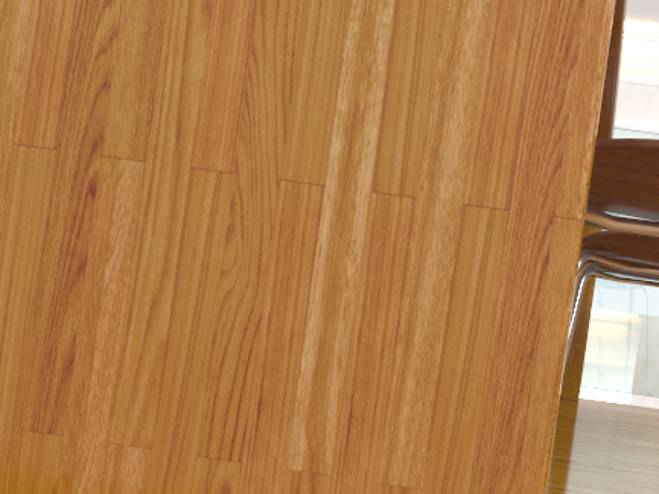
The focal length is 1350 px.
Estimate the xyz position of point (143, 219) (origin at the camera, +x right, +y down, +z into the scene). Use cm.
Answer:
(-10, -1, 73)

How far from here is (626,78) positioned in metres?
9.67

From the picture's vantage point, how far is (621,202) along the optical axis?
3.76 ft

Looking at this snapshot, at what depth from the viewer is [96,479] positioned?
28.8 inches

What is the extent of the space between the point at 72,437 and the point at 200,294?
10 cm

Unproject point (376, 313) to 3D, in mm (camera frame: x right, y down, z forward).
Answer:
(25, 35, 706)

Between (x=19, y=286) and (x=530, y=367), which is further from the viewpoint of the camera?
(x=19, y=286)

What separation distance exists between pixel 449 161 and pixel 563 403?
9.81 ft

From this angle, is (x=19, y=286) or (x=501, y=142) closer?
(x=501, y=142)

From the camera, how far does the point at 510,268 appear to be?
0.69 m

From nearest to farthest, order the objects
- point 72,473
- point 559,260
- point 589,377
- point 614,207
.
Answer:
point 559,260 → point 72,473 → point 614,207 → point 589,377

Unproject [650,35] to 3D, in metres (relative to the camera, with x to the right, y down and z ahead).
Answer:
(2.28, -1.51, 9.50)

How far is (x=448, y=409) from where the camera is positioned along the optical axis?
70 cm

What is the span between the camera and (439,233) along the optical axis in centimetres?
70

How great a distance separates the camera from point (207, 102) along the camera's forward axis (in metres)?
0.73

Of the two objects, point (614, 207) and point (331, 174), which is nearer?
point (331, 174)

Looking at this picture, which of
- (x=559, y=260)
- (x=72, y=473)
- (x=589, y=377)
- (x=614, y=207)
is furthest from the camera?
(x=589, y=377)

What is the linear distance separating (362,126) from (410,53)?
45 millimetres

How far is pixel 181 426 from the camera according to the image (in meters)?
0.72

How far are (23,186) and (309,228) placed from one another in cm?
16

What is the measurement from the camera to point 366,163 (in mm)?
710

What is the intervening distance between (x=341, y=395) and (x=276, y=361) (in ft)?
0.13

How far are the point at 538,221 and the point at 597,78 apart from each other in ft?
0.26
